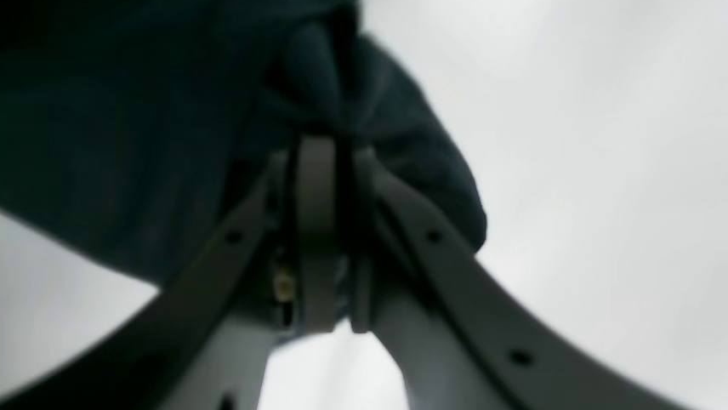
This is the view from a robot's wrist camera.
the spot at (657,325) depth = 9.8 in
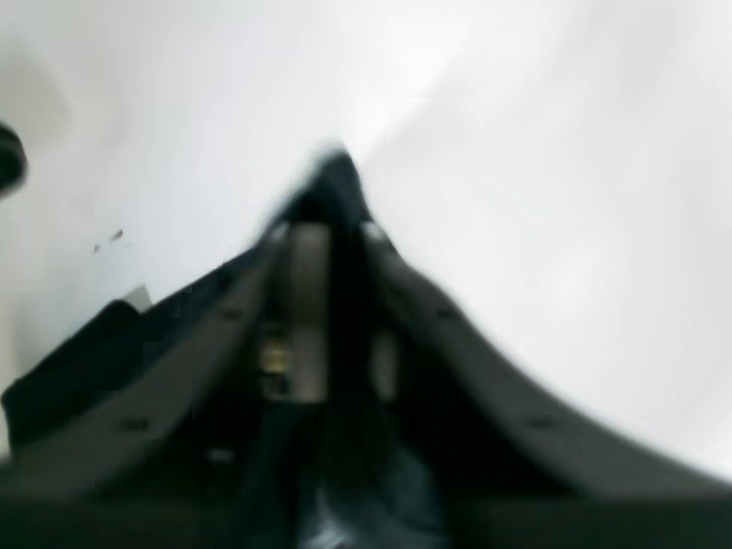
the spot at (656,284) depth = 8.2 in
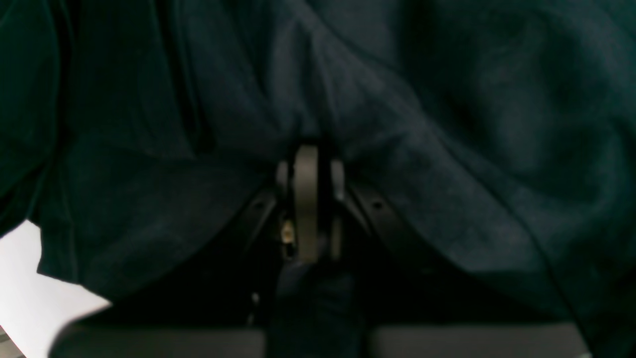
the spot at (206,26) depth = 4.0 in
